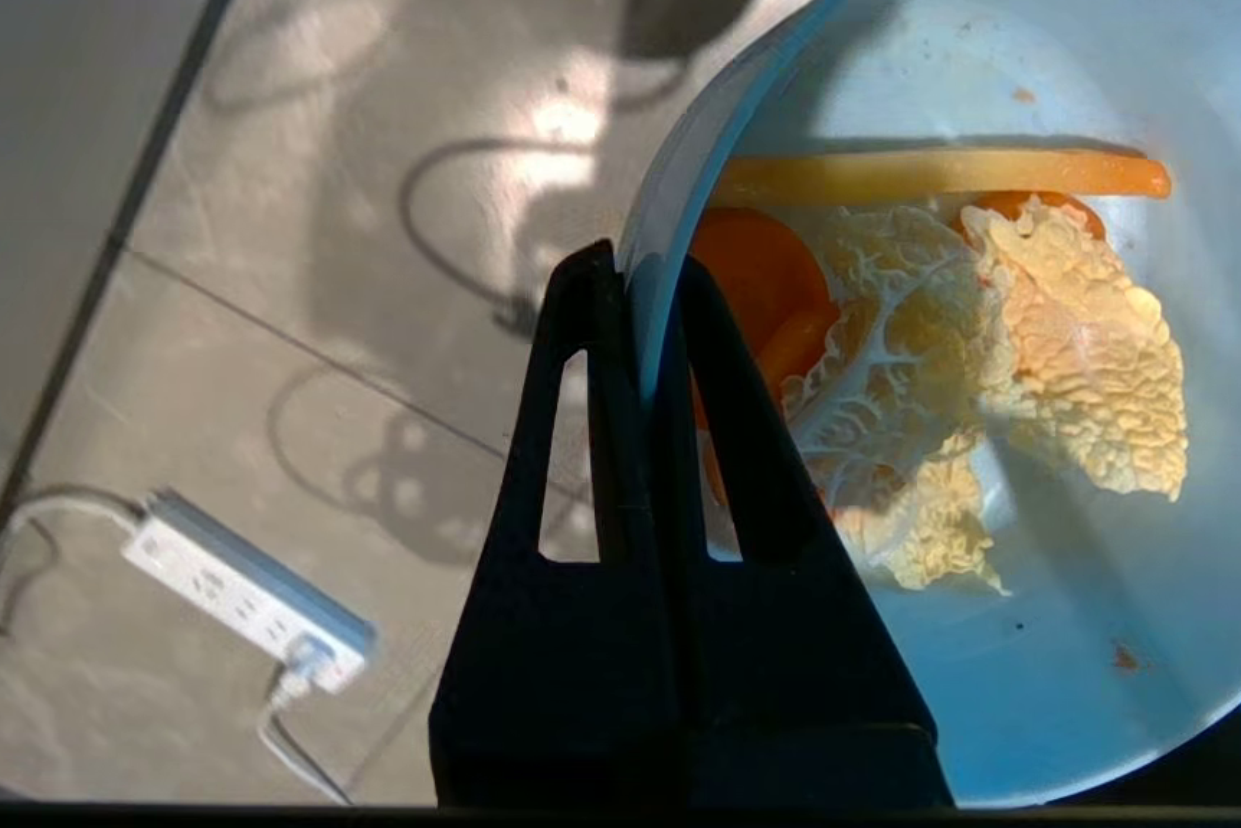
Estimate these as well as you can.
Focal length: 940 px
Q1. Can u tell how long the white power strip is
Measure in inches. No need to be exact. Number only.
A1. 8

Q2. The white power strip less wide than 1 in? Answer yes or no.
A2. no

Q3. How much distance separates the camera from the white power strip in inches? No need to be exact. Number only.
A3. 28

